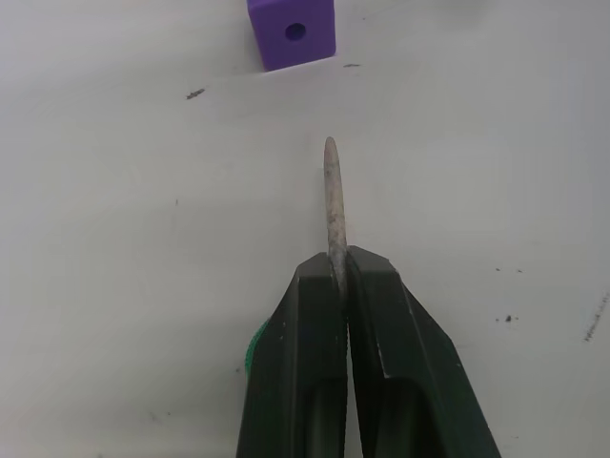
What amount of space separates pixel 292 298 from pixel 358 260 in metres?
0.020

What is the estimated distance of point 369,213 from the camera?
11.5 cm

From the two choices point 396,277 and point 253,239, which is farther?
point 253,239

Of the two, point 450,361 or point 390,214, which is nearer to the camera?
point 450,361

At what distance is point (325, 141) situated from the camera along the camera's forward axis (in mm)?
127

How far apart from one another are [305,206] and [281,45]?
64mm

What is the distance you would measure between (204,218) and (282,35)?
71 mm

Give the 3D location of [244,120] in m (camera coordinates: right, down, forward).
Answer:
(-0.022, -0.039, 0.138)

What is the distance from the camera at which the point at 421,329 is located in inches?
2.60

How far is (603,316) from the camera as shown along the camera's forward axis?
4.01 inches

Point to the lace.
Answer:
(330, 205)

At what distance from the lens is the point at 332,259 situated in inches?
3.68

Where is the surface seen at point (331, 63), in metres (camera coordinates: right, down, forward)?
(0.010, -0.064, 0.144)

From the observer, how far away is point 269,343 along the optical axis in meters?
0.067

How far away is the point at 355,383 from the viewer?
7.4 centimetres

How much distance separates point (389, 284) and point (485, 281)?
0.050 metres

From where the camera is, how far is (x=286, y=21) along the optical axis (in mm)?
129

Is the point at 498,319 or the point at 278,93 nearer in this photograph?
the point at 498,319
